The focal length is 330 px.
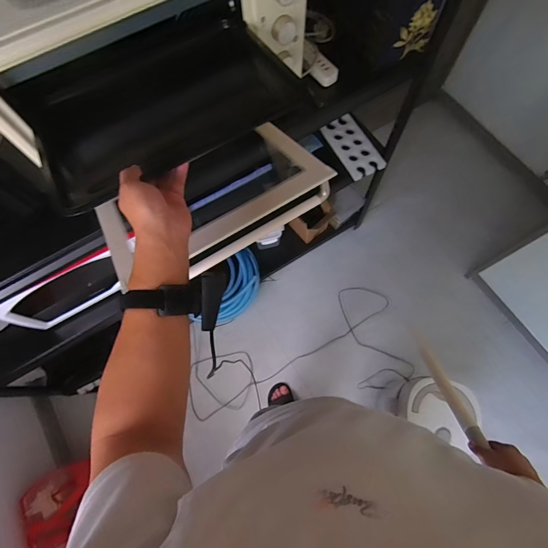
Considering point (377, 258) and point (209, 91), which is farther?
point (377, 258)

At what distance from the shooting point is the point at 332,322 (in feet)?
5.074

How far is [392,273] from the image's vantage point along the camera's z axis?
1.576 metres

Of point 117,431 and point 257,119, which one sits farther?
point 257,119

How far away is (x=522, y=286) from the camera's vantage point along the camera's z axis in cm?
132.2

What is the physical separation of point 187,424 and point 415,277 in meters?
1.189

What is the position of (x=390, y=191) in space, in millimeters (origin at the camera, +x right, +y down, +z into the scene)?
(554, -391, 1591)

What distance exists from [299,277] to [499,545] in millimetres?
1366

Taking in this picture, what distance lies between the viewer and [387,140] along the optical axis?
112.9cm

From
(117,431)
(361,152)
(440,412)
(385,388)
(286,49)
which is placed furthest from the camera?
(385,388)

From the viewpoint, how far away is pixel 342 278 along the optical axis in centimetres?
158.3

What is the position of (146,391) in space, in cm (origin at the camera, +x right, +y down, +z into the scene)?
(-13.0, 12.0, 34.1)

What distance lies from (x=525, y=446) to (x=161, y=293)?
5.551ft

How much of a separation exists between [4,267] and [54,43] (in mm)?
488

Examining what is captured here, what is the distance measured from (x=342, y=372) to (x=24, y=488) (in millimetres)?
1157

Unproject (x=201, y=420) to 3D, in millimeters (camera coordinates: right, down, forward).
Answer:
(-297, 602, 1373)

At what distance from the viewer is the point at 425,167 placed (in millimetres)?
1761

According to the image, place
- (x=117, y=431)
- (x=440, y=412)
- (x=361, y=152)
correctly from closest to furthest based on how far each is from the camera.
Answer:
(x=117, y=431) < (x=440, y=412) < (x=361, y=152)

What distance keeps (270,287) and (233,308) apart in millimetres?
191

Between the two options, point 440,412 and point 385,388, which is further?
point 385,388

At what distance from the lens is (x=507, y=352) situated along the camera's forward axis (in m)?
1.466

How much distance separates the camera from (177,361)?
1.238ft

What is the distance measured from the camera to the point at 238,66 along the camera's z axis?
602mm
